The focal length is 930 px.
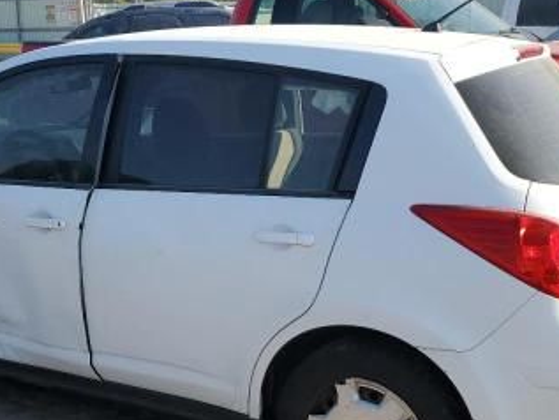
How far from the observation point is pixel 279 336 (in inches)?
125

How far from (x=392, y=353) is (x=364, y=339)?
0.11m

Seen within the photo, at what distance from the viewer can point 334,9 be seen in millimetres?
7941

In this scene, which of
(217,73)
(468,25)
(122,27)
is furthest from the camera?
(122,27)

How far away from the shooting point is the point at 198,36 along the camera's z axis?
369cm

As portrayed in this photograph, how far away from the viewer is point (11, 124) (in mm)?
4007

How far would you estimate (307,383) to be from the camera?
10.5 ft

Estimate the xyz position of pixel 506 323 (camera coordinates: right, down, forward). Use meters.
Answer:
(0.68, 0.34, 2.83)

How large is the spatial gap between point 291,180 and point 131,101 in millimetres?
836

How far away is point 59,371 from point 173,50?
4.59ft

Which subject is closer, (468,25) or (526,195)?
(526,195)

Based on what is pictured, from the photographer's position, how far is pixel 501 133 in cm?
308

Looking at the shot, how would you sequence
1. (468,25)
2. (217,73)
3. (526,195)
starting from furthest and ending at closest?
(468,25)
(217,73)
(526,195)

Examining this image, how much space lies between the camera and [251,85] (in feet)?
11.3

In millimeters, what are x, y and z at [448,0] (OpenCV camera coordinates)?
(1456, -1802, 8295)

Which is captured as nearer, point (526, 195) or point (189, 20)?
point (526, 195)

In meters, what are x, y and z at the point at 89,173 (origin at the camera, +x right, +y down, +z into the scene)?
(-0.76, -0.14, 3.69)

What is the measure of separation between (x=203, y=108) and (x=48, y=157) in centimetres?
75

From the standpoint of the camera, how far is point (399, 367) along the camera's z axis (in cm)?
301

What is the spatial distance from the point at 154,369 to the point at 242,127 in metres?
0.98

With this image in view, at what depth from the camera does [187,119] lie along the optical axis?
11.7 ft

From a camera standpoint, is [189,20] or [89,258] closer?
[89,258]

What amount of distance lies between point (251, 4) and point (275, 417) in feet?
17.8
